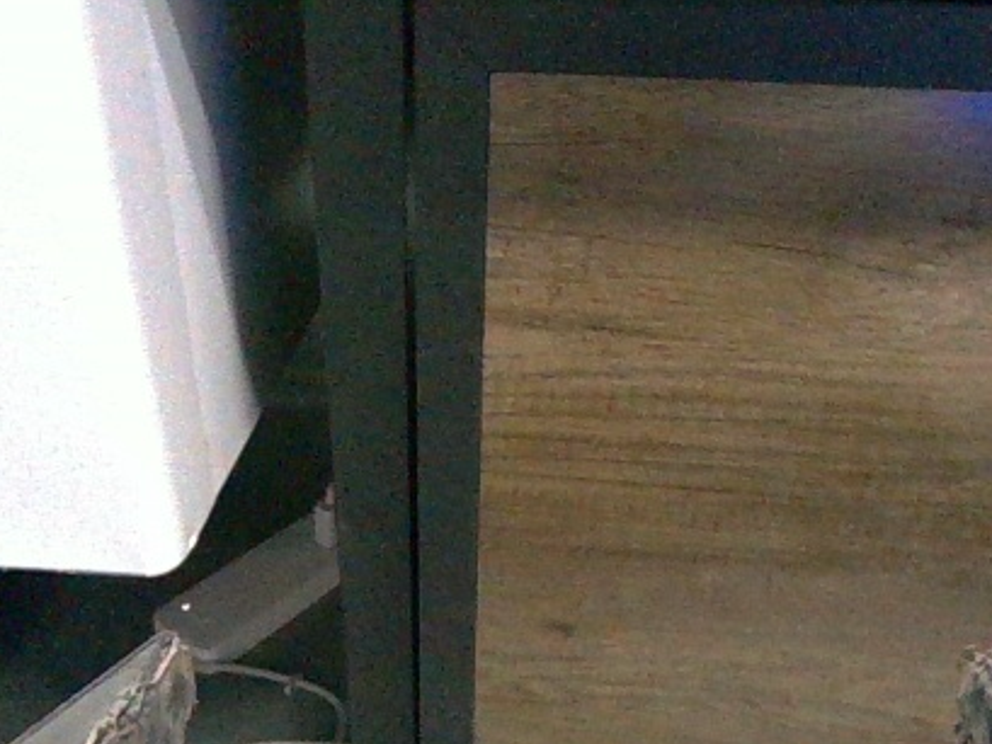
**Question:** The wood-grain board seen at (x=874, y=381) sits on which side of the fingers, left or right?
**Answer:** Right

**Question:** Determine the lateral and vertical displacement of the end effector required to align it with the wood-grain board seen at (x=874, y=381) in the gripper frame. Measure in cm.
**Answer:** Right: 15.0 cm, then down: 9.7 cm

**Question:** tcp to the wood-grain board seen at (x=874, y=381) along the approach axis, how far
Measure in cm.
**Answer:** 28.3 cm

